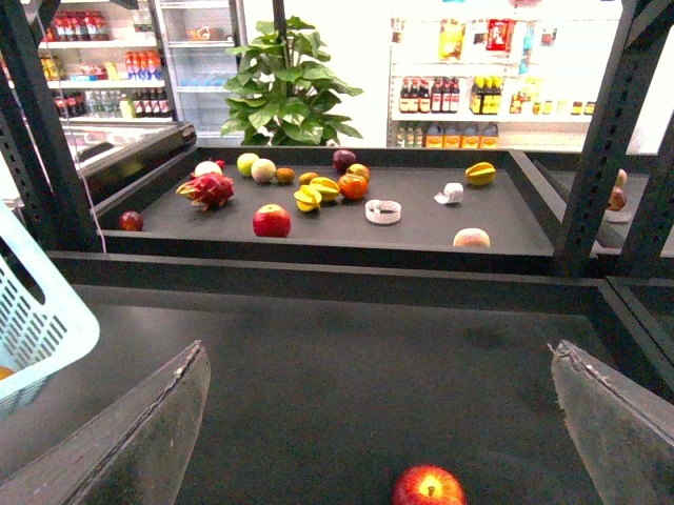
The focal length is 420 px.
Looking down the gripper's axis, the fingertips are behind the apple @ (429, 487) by 17.9 centimetres.
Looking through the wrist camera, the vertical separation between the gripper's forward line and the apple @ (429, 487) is 35.4 centimetres down.
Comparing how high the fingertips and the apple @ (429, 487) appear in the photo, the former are higher.
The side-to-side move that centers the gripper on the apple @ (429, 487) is 8.7 centimetres right.
